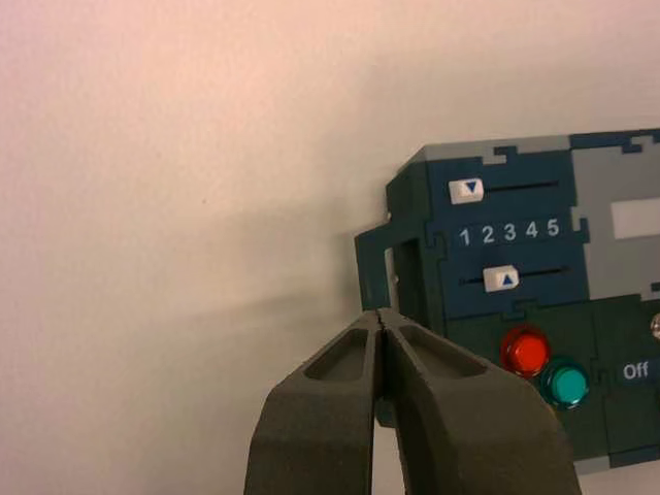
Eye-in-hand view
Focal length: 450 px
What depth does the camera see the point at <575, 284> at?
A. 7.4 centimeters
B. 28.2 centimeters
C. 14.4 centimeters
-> B.
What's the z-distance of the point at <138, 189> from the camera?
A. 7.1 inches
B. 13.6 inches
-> B.
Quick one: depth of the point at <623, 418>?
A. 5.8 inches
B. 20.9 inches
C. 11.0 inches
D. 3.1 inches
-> C.
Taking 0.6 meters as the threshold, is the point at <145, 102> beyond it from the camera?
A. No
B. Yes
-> A.
